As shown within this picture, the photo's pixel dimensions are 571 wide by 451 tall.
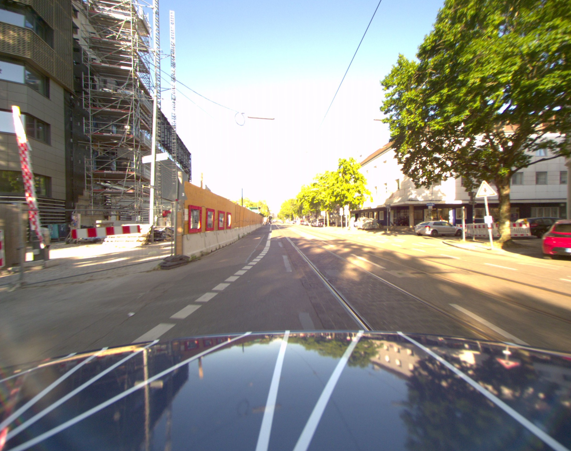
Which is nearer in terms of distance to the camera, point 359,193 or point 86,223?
point 86,223

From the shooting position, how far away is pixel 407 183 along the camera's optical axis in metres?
26.0

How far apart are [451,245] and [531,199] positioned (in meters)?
21.0

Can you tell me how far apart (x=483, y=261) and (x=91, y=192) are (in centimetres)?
2528

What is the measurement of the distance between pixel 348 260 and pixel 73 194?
20217 millimetres

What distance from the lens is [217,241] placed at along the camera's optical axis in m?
12.1

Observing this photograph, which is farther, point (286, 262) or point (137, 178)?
point (137, 178)

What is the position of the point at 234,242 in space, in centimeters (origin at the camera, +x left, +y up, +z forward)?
(371, -123, 1611)

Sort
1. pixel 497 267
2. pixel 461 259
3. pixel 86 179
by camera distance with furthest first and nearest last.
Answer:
pixel 86 179 → pixel 461 259 → pixel 497 267

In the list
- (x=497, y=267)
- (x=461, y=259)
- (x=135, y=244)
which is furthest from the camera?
(x=135, y=244)

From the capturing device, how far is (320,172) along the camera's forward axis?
152 ft

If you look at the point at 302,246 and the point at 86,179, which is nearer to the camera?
the point at 302,246

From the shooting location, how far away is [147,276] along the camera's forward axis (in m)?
6.77

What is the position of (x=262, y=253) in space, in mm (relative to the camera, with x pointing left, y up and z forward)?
(1136, -1409, 10935)

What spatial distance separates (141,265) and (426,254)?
12.9 meters

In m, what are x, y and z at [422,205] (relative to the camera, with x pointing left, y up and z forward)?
(-15.79, 2.29, 24.85)

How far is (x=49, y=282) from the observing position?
20.0 feet

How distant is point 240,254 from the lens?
1095cm

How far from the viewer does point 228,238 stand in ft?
47.7

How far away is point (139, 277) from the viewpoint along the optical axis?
665 centimetres

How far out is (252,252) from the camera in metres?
11.3

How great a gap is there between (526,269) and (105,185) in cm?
2566

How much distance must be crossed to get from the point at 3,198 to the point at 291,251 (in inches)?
650
